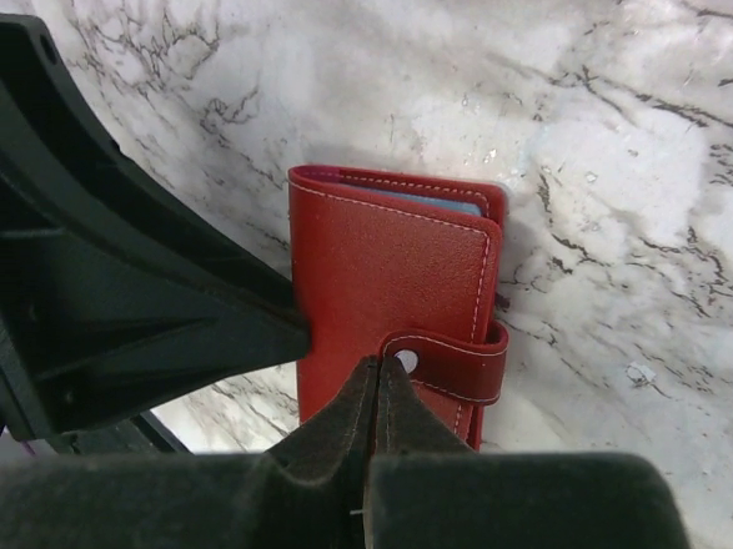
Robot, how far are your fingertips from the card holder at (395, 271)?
29 millimetres
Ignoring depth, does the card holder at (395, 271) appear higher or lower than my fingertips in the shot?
higher
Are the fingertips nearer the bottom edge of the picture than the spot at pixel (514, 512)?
no
